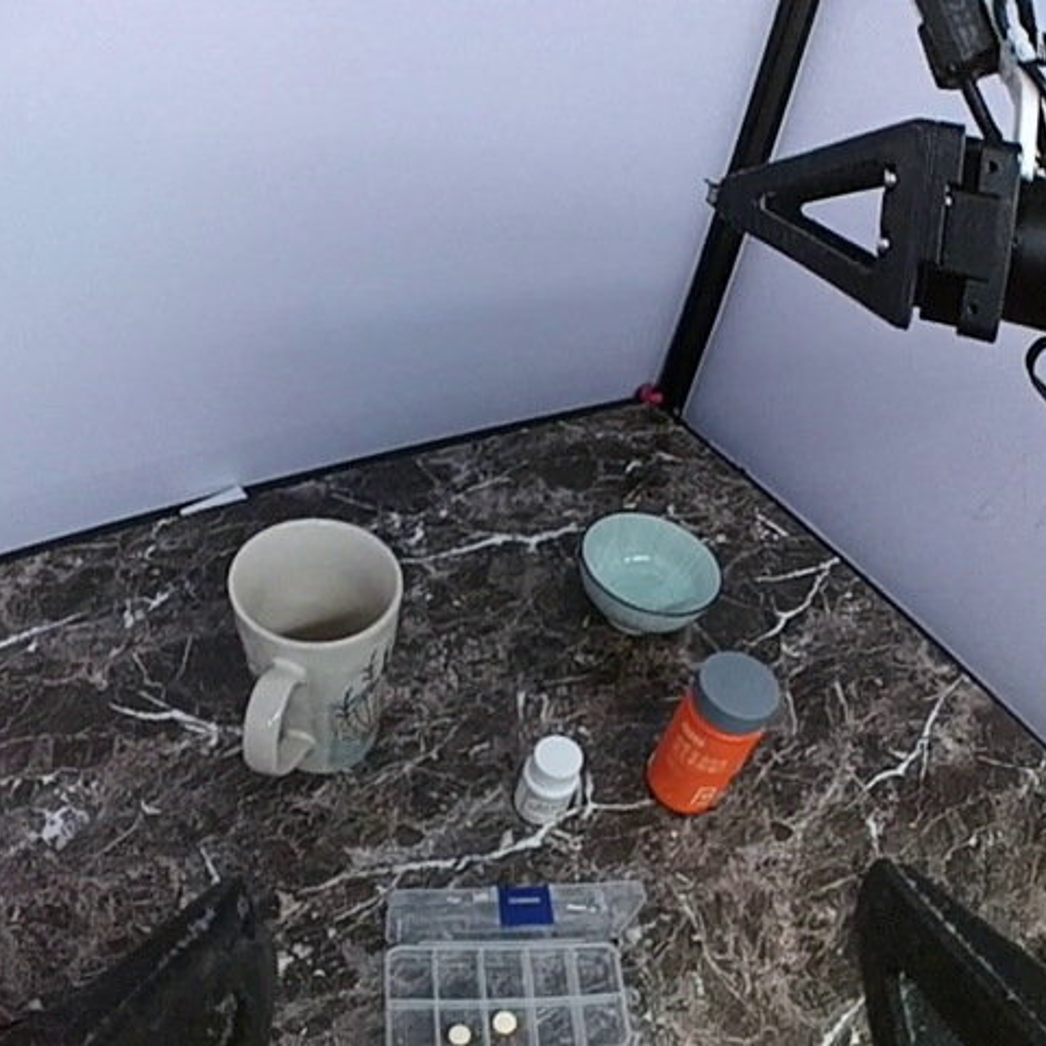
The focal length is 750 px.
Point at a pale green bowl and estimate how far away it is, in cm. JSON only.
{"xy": [648, 572], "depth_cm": 60.4}
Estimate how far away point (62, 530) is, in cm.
54.4
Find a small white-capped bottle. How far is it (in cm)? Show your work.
Location: (548, 785)
Opposite edges: (524, 770), (575, 791)
Size in pixels = sqrt((575 - 524)**2 + (791 - 770)**2) = 55 px
Real size ~ 3.2 cm
Distance from the camera = focal length * real size / size in pixels = 750 * 3.2 / 55 = 43.6 cm
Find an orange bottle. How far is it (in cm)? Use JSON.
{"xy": [722, 720], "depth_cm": 40.6}
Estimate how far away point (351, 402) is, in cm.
66.4
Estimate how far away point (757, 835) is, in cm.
46.1
